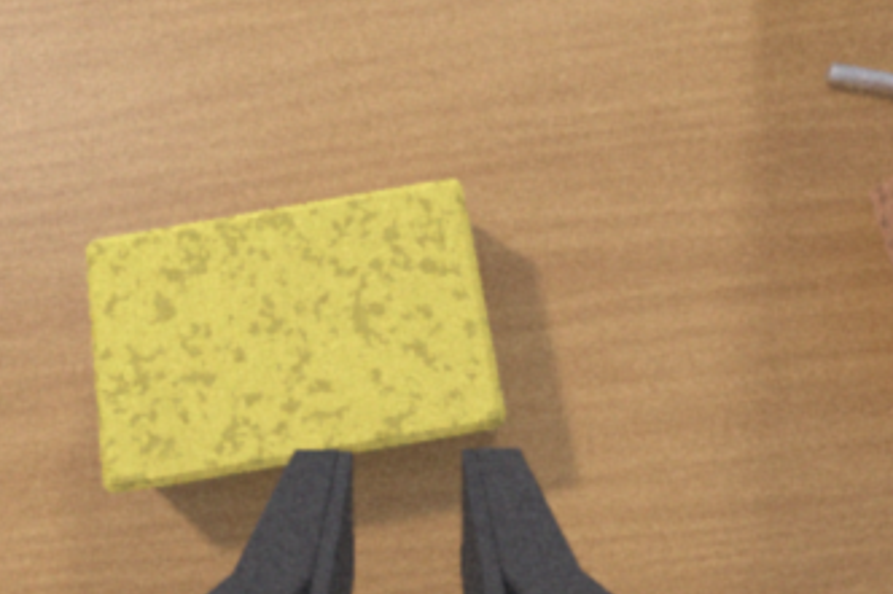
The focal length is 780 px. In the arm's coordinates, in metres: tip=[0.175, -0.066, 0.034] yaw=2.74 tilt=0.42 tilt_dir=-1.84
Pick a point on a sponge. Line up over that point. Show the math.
Sponge: pixel (289, 337)
Going straight down, the gripper lands at: (429, 479)
Gap right in the image ≈ -0.033 m
Gap up in the image ≈ 0.035 m
Image right, in the arm's axes = (cos(yaw), sin(yaw)) = (cos(2.74), sin(2.74)) = (-0.920, 0.391)
Image up, in the arm's axes = (-sin(yaw), cos(yaw)) = (-0.391, -0.920)
Move = gap right × image right + gap up × image up = -0.033 × (-0.920, 0.391) + 0.035 × (-0.391, -0.920) = (0.017, -0.045) m
Goal = tip + move = (0.175, -0.066) + (0.017, -0.045) = (0.192, -0.111) m
Length of the move = √(0.017² + (-0.045)²) = 0.048 m
Already lined up (within 0.02 m)? 0.048 ≥ 0.02, so no
